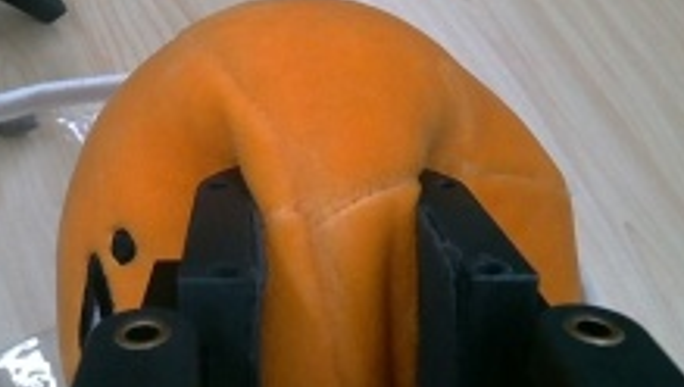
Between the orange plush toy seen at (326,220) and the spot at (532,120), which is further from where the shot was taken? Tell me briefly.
My answer is the spot at (532,120).
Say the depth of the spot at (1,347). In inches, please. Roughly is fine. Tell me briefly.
14 in or so.
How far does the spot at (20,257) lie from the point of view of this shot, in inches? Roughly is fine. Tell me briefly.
14 in, roughly.
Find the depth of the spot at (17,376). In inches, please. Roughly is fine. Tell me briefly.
13 in.
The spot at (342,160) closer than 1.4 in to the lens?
No
